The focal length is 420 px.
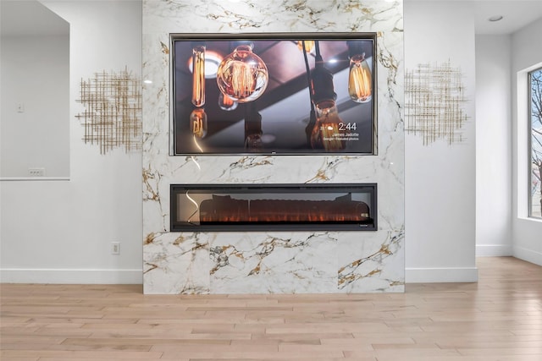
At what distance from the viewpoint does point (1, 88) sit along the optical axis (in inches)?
201

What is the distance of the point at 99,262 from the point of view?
398 centimetres

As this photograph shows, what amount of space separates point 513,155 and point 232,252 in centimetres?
369

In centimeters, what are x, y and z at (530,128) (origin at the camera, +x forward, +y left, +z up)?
(498, -307, 62)

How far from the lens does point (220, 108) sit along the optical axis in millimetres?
3646

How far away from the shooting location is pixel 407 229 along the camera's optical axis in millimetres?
4008

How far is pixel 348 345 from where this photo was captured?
2443mm

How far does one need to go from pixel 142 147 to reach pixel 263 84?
117cm

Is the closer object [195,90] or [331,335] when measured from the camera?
[331,335]

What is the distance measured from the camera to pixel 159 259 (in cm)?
360

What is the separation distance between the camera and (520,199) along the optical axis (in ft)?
16.5

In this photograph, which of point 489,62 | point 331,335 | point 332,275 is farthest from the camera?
point 489,62

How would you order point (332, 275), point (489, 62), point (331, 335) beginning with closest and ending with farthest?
point (331, 335)
point (332, 275)
point (489, 62)

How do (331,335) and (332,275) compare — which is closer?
(331,335)

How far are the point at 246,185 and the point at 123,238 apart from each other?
52.5 inches

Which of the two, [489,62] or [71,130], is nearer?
[71,130]

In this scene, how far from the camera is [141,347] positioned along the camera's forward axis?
7.97ft

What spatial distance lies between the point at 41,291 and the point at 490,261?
15.3 feet

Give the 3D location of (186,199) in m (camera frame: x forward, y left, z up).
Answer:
(3.66, 0.73, -0.16)

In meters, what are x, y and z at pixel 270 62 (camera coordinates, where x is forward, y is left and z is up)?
(3.64, 0.00, 1.02)

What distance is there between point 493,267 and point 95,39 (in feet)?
15.3

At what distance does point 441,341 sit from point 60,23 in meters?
4.69

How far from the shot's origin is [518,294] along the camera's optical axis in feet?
11.4
